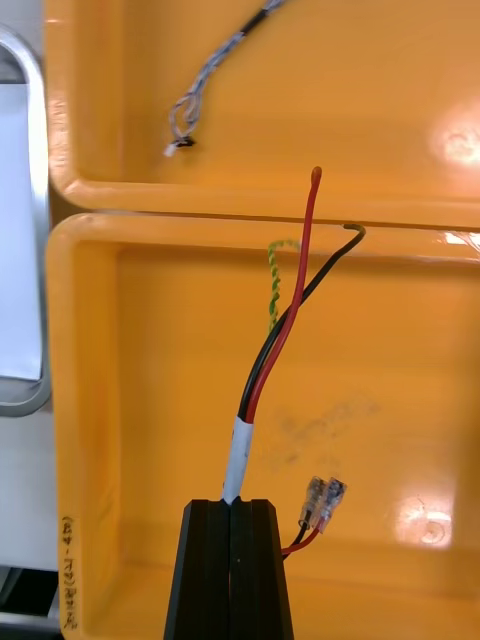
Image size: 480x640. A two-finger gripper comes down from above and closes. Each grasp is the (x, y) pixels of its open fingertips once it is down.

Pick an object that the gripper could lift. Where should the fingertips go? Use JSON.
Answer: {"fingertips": [[283, 215], [331, 222]]}

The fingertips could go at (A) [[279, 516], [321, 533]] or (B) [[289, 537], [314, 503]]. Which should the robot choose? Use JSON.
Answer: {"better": "A", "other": "finger_hits_object"}

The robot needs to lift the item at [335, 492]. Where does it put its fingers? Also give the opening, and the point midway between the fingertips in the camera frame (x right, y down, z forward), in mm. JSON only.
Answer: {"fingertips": [[279, 485], [334, 515]], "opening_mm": 46, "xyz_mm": [54, 131, 284]}

